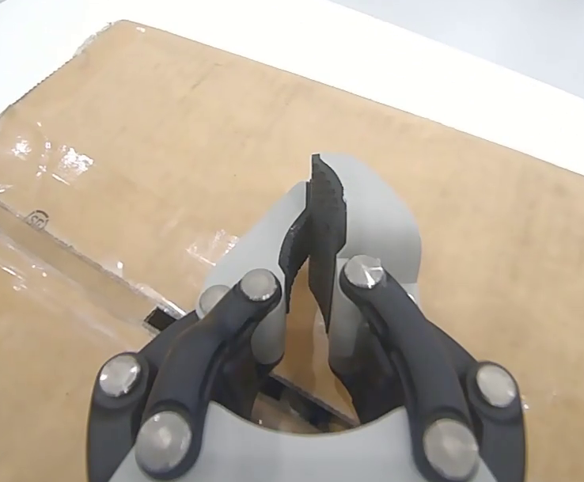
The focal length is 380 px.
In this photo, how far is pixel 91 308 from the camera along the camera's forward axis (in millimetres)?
127

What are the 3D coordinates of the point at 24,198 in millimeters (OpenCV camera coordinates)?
(-105, -16, 149)

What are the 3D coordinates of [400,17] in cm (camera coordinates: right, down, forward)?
(41.8, -89.1, 139.0)

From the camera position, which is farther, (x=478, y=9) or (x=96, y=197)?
(x=478, y=9)

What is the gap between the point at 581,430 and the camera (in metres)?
0.098

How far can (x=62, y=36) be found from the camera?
1.520 ft

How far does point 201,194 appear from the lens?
0.473 ft

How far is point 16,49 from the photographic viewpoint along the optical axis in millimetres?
457

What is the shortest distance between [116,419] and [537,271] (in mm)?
122

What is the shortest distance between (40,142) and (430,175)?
163mm

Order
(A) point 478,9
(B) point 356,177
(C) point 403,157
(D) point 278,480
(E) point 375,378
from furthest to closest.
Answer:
(A) point 478,9, (C) point 403,157, (B) point 356,177, (E) point 375,378, (D) point 278,480

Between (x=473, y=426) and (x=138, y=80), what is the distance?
188 mm

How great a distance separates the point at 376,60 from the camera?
0.410 m

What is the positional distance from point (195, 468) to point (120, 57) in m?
0.193

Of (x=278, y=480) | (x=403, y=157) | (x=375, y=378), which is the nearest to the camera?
(x=278, y=480)

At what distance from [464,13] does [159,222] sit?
170.9 cm

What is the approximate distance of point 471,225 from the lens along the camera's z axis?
0.426 ft

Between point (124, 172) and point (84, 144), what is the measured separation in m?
0.027

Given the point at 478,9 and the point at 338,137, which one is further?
the point at 478,9

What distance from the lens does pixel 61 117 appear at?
0.552 ft

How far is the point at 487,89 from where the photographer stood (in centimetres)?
38.1

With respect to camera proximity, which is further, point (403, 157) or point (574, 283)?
point (403, 157)

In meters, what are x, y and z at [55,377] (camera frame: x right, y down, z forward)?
(-0.070, 0.040, 0.119)
